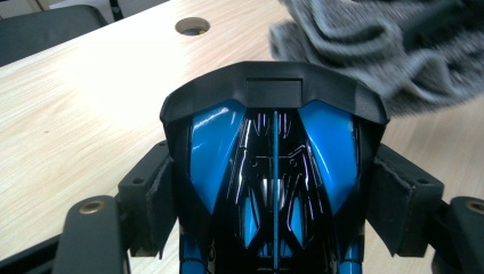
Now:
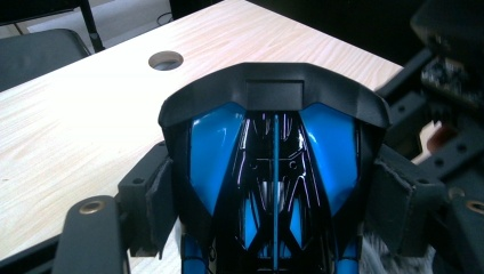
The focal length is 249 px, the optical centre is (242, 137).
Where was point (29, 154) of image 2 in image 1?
[64, 112]
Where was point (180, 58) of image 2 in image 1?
[207, 25]
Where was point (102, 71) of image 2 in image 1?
[129, 36]
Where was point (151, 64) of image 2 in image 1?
[178, 30]
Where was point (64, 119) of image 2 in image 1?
[95, 80]
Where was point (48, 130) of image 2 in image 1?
[81, 90]
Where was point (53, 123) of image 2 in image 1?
[84, 84]
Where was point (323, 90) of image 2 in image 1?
moved
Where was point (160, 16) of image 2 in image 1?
out of view
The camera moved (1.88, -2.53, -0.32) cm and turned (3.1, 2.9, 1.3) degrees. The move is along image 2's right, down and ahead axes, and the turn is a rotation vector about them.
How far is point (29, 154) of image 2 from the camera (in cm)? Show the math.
In image 1: (64, 112)
Lens distortion: small
Without the rotation = (64, 112) rotated by (-3.1, -2.9, -1.3) degrees = (45, 129)
Parallax in y = 129 - 154 = -25 px
Pixels from centre = 129 - 137 = -8 px
Depth = (focal length · move down - pixels from centre · move ahead) / parallax = (249 · (-2.53) - (-8) · (-0.32)) / (-25) = (-629.97 - 2.56) / (-25) = -632.53 / (-25) = 25.3 cm
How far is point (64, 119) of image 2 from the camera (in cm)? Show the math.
In image 1: (95, 80)
Lens distortion: small
Without the rotation = (95, 80) rotated by (-3.1, -2.9, -1.3) degrees = (78, 96)
Parallax in y = 96 - 119 = -23 px
Pixels from centre = 96 - 137 = -41 px
Depth = (focal length · move down - pixels from centre · move ahead) / parallax = (249 · (-2.53) - (-41) · (-0.32)) / (-23) = (-629.97 - 13.12) / (-23) = -643.09 / (-23) = 28.0 cm
